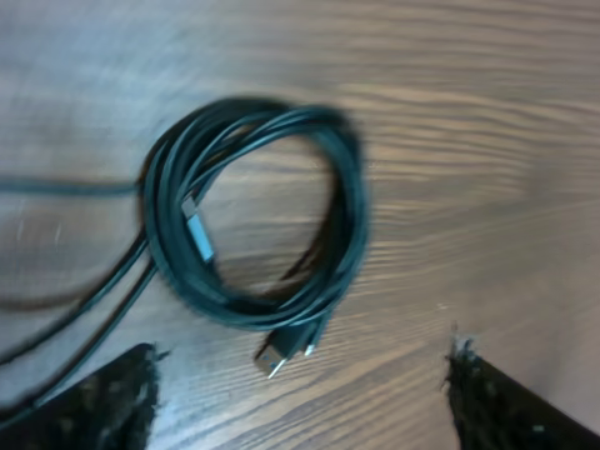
Give me the range from the camera to the spot at pixel [445, 131]. (Unit: inches) Round it. Don't use digits.
Answer:
ten inches
Distance of the spot at pixel [76, 188] from the lens, in inches? Round it. Don't use digits.
Answer:
seven inches
Depth comparison between the spot at pixel [55, 406] and the spot at pixel [9, 206]: which is farther?
Answer:
the spot at pixel [9, 206]
how far is the spot at pixel [164, 351] from the spot at pixel [366, 39] in real life
(Unit: inches) Round it. Don't use digits.
Answer:
eight inches
From where this photo was taken, how far away is the spot at pixel [164, 351], in inches? Round it. Don't use digits.
Answer:
eight inches
